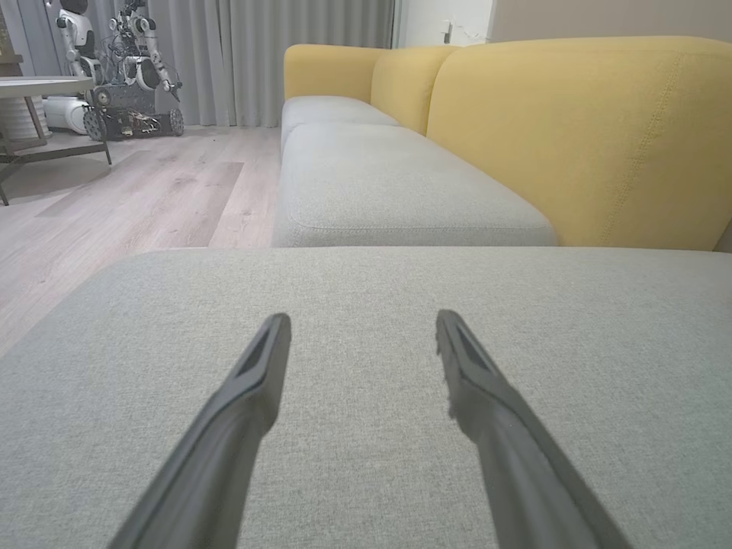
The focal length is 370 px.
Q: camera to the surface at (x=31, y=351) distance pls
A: 31 centimetres
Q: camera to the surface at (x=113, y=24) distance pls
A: 276 centimetres
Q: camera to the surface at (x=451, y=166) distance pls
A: 97 centimetres
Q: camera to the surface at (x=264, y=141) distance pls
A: 297 centimetres
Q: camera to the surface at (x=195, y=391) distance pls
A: 27 centimetres
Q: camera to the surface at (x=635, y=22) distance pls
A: 98 centimetres
